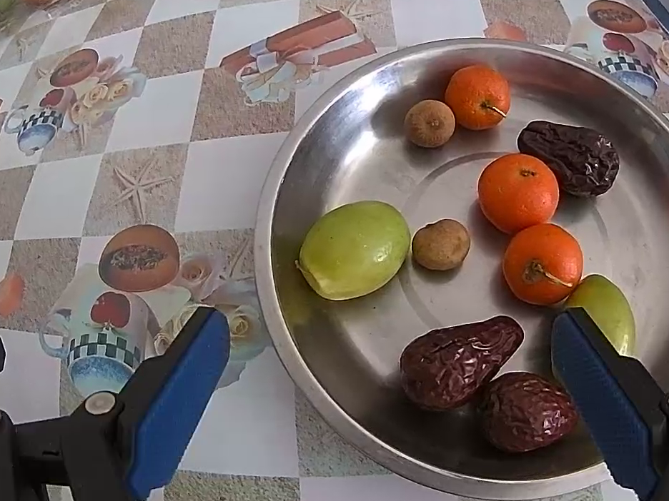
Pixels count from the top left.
Which object, the round shiny metal tray seen at (662, 159) or the green oval fruit seen at (354, 248), has more distance to the camera? Use a full sentence.
Answer: Of the round shiny metal tray seen at (662, 159) and the green oval fruit seen at (354, 248), the one sitting further away is the round shiny metal tray.
Would you mind estimating how wide the green oval fruit seen at (354, 248) is? (Unit: inches) Use a full sentence.
Answer: A gripper closing on the green oval fruit seen at (354, 248) needs an opening of about 1.9 inches.
